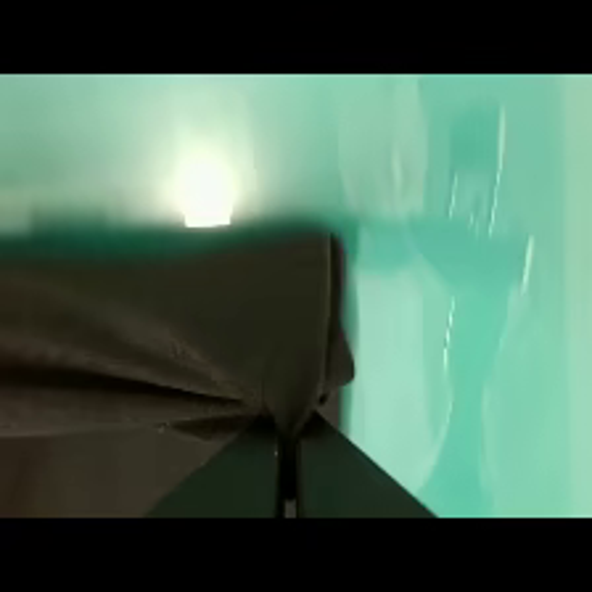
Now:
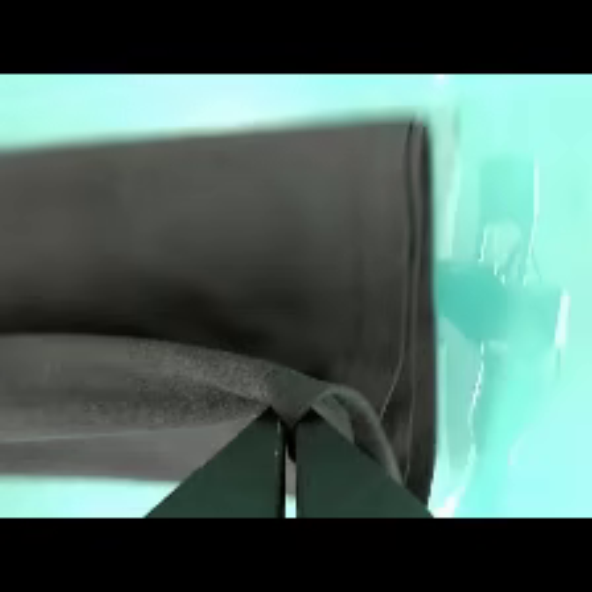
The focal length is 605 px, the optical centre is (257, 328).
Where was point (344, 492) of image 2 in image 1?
on the gripper
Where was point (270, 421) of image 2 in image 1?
on the gripper
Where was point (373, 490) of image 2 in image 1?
on the gripper
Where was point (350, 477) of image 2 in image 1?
on the gripper
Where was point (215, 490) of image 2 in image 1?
on the gripper
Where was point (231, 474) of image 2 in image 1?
on the gripper
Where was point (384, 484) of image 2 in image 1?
on the gripper
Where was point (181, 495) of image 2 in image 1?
on the gripper
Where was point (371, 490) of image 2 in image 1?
on the gripper
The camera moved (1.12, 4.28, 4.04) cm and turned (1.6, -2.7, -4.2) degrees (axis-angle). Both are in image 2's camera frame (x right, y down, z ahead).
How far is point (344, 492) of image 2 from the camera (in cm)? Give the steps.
Same point in image 1: it moves with the camera, so can't triangulate
Estimated depth: about 11.6 cm
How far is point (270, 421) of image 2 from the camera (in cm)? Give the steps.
Same point in image 1: it moves with the camera, so can't triangulate
Estimated depth: about 15.2 cm
